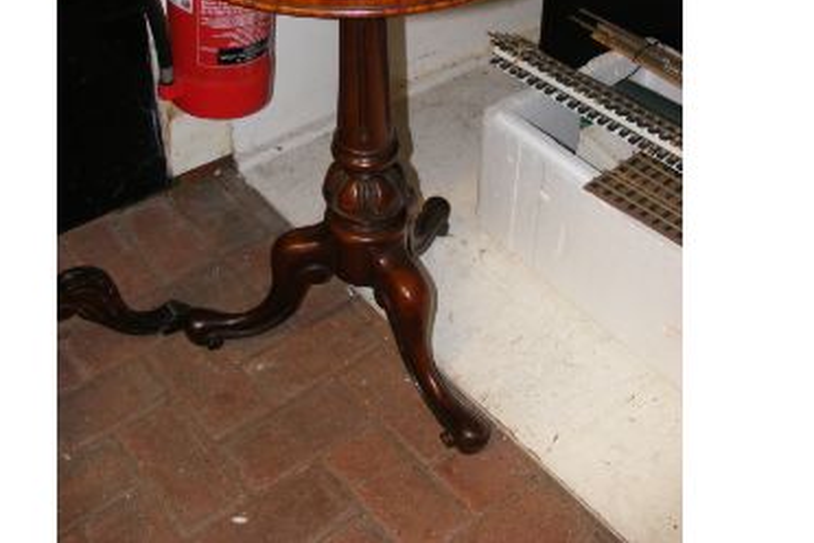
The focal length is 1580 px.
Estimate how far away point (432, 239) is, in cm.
249.0
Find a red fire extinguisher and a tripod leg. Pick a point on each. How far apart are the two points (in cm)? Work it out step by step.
Red fire extinguisher: pixel (206, 25), depth ≈ 227.3 cm
Tripod leg: pixel (283, 292), depth ≈ 228.7 cm
Gap across the image ≈ 40.1 cm
Depth gap = 228.7 - 227.3 = 1.4 cm
Total distance = √(gap across the image² + depth gap²) = √(40.1² + 1.4²) = 40.1 cm
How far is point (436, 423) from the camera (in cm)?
220.6
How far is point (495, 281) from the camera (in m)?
2.46
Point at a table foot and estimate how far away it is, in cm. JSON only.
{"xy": [419, 351], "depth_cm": 216.0}
